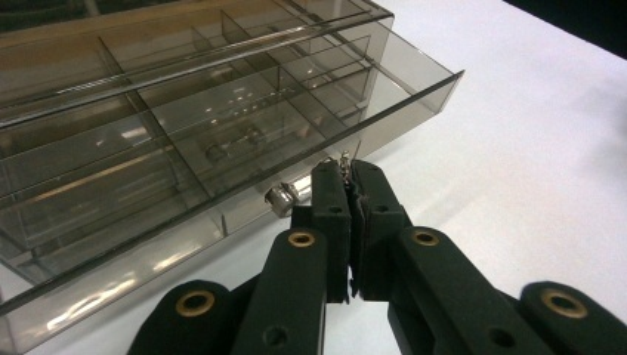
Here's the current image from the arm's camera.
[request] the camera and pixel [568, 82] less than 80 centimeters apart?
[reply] Yes
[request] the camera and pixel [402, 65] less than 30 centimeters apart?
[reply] Yes
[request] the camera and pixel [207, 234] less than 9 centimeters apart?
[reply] No
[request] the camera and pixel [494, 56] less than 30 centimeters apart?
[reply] No
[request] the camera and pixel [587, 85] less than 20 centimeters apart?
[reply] No
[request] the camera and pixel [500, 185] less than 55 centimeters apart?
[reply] Yes
